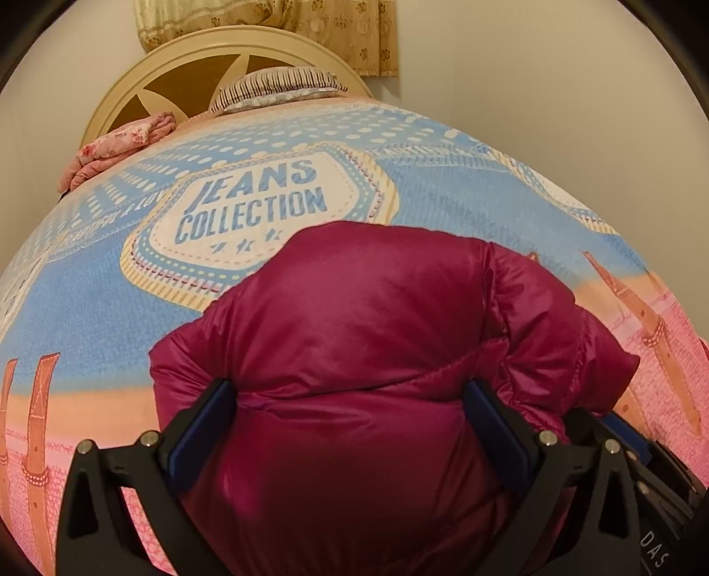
How much extra distance from the camera does pixel 393,184 have compared with pixel 310,466? A rough figure will do.
=> The depth gap between pixel 310,466 and the farther pixel 393,184 is 23 cm.
How much extra distance from the camera does pixel 394,195 have compared with pixel 474,270? A rough figure will do.
=> The depth gap between pixel 474,270 and the farther pixel 394,195 is 18 cm.
How much extra distance from the camera does pixel 393,107 have compared with pixel 404,448? A rough figure will do.
=> The depth gap between pixel 404,448 and the farther pixel 393,107 is 69 cm.
What distance is there between pixel 310,466 and pixel 404,448? A rough figure will do.
=> As the crow flies, pixel 310,466 to pixel 404,448 is 4 cm.
